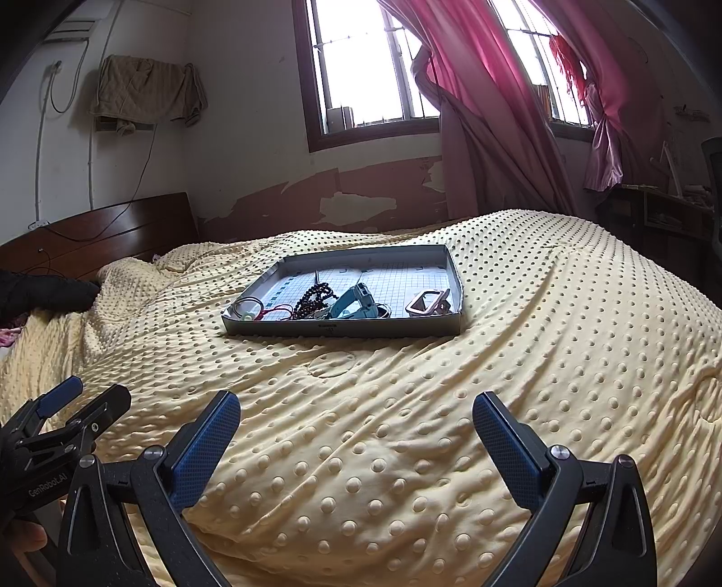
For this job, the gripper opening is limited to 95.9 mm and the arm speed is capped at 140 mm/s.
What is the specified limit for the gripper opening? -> The gripper opening is limited to 95.9 mm.
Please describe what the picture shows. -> The picture shows a bedroom in which a shallow box holding several small items rests on a bed, with gripper jaws in the foreground and curtained windows behind.
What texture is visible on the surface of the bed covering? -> The bed covering has rows of small raised dots across its surface.
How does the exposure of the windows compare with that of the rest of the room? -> The windows are overexposed and nearly white, whereas the rest of the room is considerably dimmer.
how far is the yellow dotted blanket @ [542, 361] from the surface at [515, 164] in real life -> roughly 110.1cm
